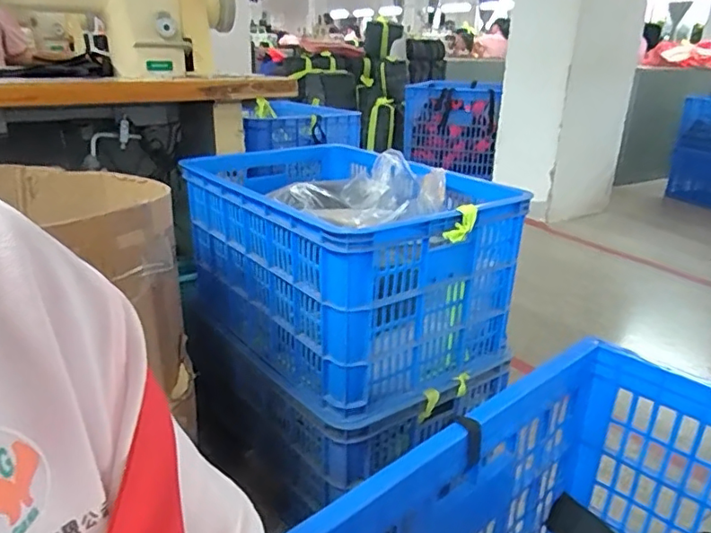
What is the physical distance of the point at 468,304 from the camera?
0.933 m

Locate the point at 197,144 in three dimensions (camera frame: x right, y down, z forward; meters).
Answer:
(-0.399, -0.308, 1.411)

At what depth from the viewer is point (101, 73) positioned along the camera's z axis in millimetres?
1189

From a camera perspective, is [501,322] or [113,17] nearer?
[501,322]

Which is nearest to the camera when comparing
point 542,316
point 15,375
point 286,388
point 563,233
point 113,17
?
point 15,375

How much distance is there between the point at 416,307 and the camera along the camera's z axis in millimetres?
847

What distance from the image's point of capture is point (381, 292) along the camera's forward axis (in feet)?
2.596

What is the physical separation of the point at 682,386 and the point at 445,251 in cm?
37.2

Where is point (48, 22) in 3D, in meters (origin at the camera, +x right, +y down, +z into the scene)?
(-1.321, -1.047, 2.395)

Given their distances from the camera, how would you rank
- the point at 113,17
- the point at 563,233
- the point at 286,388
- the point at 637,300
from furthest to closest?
the point at 563,233 > the point at 637,300 > the point at 113,17 > the point at 286,388

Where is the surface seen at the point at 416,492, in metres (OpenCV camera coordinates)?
(0.067, 0.247, 0.610)

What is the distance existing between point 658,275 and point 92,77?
6.585 ft

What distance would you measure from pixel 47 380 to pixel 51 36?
271.8 centimetres

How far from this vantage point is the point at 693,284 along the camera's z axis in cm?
202.7

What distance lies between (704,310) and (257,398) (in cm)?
162.5

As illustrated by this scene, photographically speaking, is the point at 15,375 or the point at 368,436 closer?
the point at 15,375

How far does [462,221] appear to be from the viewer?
2.708 feet

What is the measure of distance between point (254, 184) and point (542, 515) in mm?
840

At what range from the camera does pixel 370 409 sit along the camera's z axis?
85.0 cm

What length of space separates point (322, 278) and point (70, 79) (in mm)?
775

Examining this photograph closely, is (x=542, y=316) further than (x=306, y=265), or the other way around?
(x=542, y=316)

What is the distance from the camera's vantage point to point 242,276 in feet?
3.365

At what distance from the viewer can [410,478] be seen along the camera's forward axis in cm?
60.1
